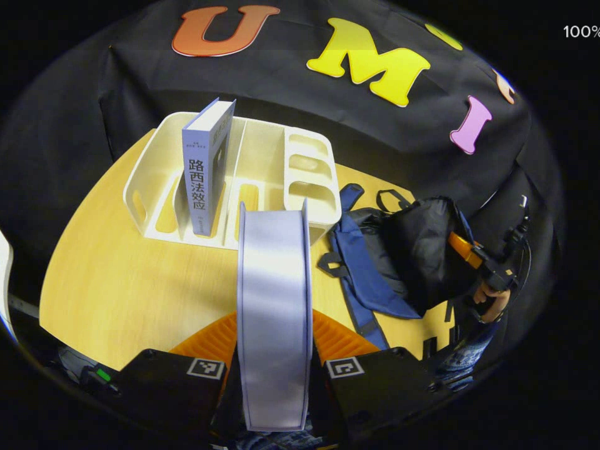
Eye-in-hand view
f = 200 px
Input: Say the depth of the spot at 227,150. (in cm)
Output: 35.3 centimeters
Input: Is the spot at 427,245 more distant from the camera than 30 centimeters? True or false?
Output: True
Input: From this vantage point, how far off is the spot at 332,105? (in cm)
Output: 49.0 centimeters
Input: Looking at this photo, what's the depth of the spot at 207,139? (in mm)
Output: 178 millimeters
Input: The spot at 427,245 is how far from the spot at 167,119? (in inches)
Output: 25.0 inches
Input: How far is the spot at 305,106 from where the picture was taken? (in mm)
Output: 488 millimeters
